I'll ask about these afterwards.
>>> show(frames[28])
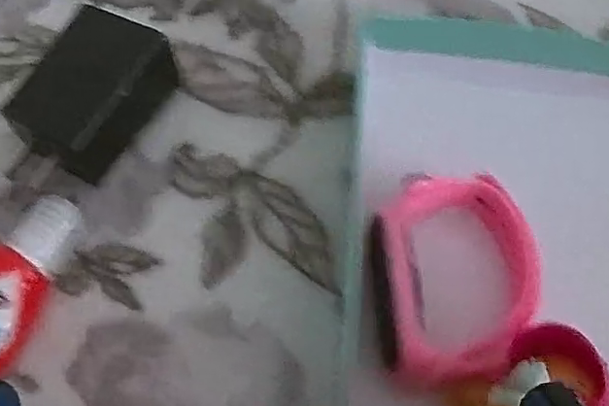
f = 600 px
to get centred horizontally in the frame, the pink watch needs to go left.
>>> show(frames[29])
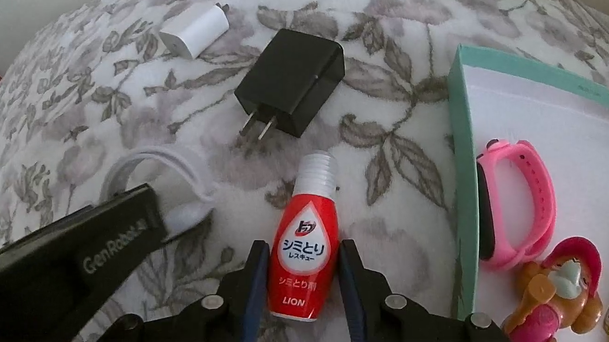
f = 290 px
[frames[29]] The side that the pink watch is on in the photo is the right.
